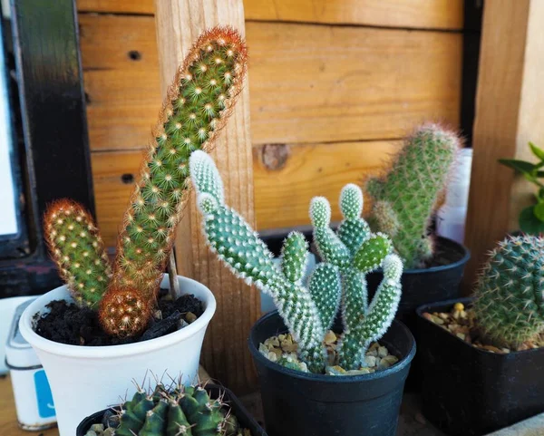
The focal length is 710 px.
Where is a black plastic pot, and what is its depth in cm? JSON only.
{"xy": [429, 279], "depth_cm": 48.0}
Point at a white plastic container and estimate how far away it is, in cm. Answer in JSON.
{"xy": [28, 381], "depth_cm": 43.1}
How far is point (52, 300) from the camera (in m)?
0.422
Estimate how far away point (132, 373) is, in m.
0.373
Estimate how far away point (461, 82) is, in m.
0.646
